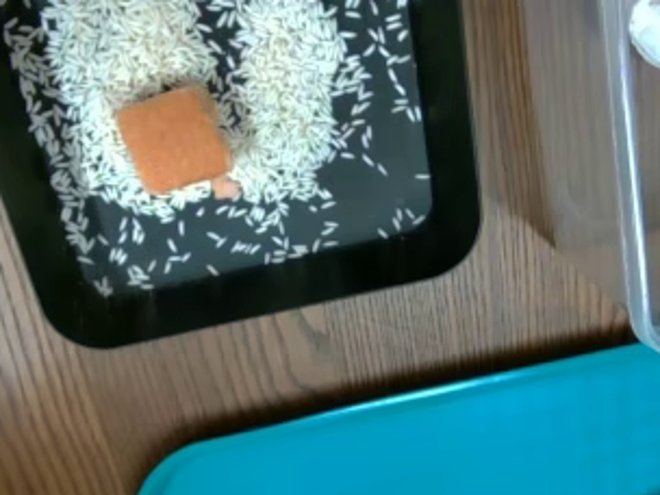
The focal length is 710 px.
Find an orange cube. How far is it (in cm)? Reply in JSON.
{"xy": [172, 133], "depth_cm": 28.1}
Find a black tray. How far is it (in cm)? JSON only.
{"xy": [129, 318], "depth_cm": 32.5}
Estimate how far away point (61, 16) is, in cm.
28.2
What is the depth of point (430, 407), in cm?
36.8
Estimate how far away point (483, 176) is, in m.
0.329
